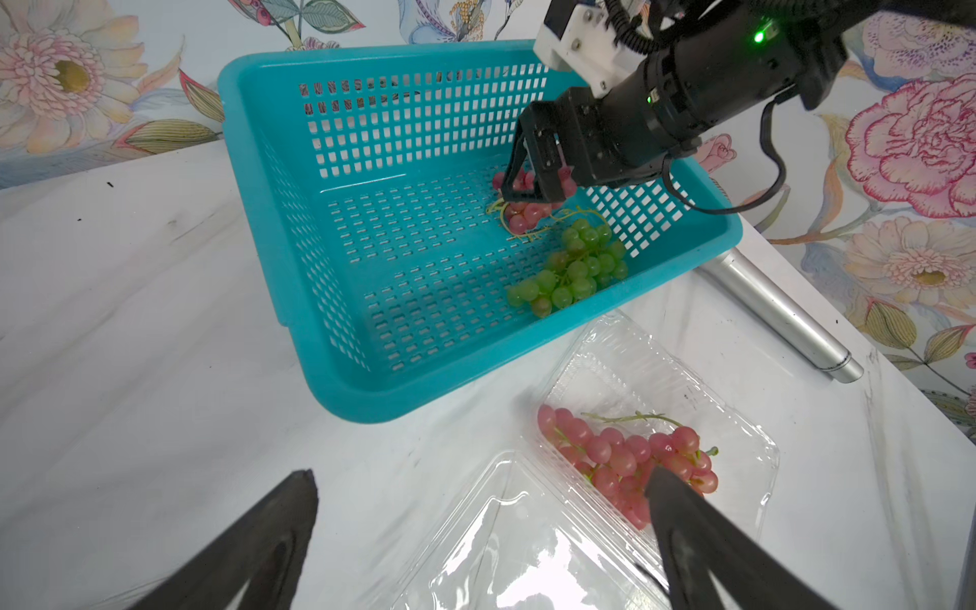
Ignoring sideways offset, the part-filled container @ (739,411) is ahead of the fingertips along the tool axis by 19 cm.
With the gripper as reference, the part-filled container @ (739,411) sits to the right.
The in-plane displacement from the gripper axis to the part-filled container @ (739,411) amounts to 25 cm right and 15 cm down.
